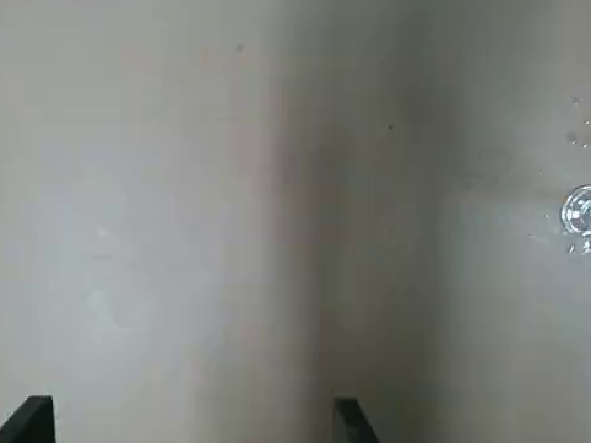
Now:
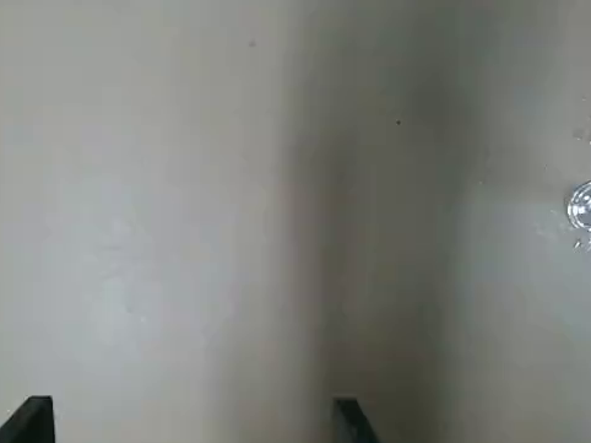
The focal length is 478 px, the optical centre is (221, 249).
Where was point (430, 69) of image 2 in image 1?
[423, 72]
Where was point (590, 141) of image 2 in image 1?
[584, 145]
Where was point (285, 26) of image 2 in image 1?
[274, 28]
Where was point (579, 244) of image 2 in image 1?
[573, 249]
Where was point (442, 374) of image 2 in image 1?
[434, 380]
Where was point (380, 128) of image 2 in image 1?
[372, 132]
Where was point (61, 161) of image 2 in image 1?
[48, 165]
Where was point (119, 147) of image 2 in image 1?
[106, 152]
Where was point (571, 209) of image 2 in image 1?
[565, 214]
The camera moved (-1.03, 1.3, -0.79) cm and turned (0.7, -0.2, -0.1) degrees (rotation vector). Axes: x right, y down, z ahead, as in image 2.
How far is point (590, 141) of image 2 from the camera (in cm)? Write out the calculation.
In image 1: (584, 145)
Lens distortion: small
With the camera's turn undone = (584, 145) rotated by (-0.7, 0.2, 0.1) degrees = (586, 151)
Disparity in y = 151 − 141 = 10 px
Pixels from centre = 151 − 249 = -98 px
Depth = (focal length × move down − pixels from centre × move ahead) / disparity = (478 × 1.3 − (-98) × (-0.79)) / 10 = (621.4 − 77.42) / 10 = 543.98 / 10 = 54.4 cm
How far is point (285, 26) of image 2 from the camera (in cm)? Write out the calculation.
In image 1: (274, 28)
Lens distortion: small
With the camera's turn undone = (274, 28) rotated by (-0.7, 0.2, 0.1) degrees = (276, 35)
Disparity in x = 276 − 285 = -9 px, too small to triangulate
Depth by eye ≈ 52.5 cm
